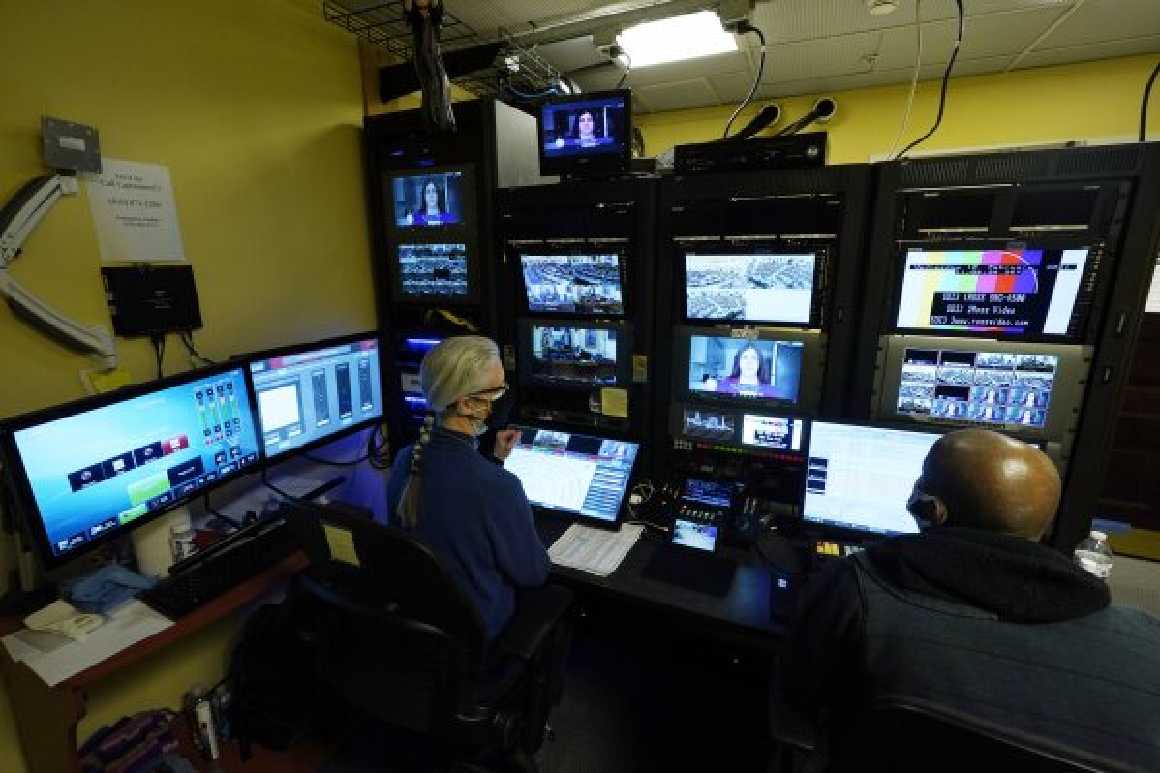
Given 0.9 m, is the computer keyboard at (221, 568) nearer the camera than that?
no
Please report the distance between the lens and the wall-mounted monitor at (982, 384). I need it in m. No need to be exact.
1.5 m
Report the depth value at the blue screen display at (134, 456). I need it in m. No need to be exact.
1.3 m
